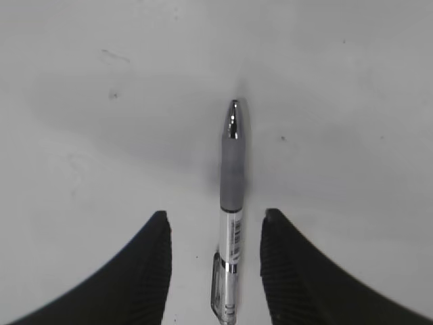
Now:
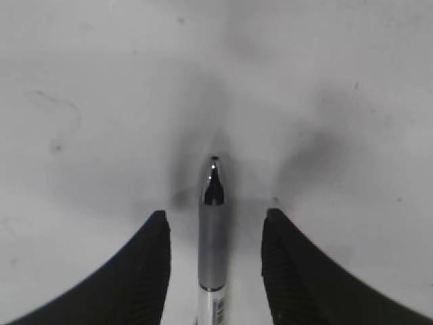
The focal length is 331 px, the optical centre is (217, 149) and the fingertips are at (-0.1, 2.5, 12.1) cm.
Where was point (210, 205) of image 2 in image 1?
[232, 139]
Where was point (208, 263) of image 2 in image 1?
[228, 186]
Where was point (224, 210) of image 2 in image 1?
[242, 146]
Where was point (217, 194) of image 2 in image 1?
[237, 130]
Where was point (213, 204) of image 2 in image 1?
[235, 137]
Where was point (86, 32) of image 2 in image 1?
out of view
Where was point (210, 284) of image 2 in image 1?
[229, 205]
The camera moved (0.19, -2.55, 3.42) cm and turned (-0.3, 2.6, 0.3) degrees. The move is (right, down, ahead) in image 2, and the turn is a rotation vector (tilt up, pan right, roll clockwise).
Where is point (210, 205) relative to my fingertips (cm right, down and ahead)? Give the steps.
Same point in image 1: (232, 139)
Lens distortion: small
Without the rotation = (232, 139) rotated by (0.3, -2.6, -0.3) degrees = (217, 137)
Shift in y = 137 - 205 = -68 px
Pixels from centre = 137 - 149 = -12 px
Depth = (focal length * move down - pixels from centre * move ahead) / shift = (331 * (-2.55) - (-12) * 3.42) / (-68) = (-844.05 - (-41.04)) / (-68) = -803.01 / (-68) = 11.8 cm
Right of the camera = (x - centre x) * depth / focal length = (210 - 217) * 11.8 / 331 = -0.2 cm
Down from the camera = (y - centre y) * depth / focal length = (205 - 149) * 11.8 / 331 = 2.0 cm
Offset = (right, down, depth) - fingertips = (-0.2, 2.0, 11.8) - (-0.1, 2.5, 12.1) = (-0.1, -0.5, -0.3) cm
Is that point where the fingertips would close? yes
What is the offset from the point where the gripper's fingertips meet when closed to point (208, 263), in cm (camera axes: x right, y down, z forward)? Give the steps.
Same point in image 1: (228, 186)
Lens distortion: small
Without the rotation = (228, 186) rotated by (0.3, -2.6, -0.3) degrees = (213, 184)
Shift in y = 184 - 263 = -79 px
Pixels from centre = 184 - 149 = 35 px
Depth = (focal length * move down - pixels from centre * move ahead) / shift = (331 * (-2.55) - 35 * 3.42) / (-79) = (-844.05 - 119.7) / (-79) = -963.75 / (-79) = 12.2 cm
Right of the camera = (x - centre x) * depth / focal length = (208 - 217) * 12.2 / 331 = -0.3 cm
Down from the camera = (y - centre y) * depth / focal length = (263 - 149) * 12.2 / 331 = 4.2 cm
Offset = (right, down, depth) - fingertips = (-0.3, 4.2, 12.2) - (-0.1, 2.5, 12.1) = (-0.2, 1.7, 0.1) cm
Is that point where the fingertips would close? maybe
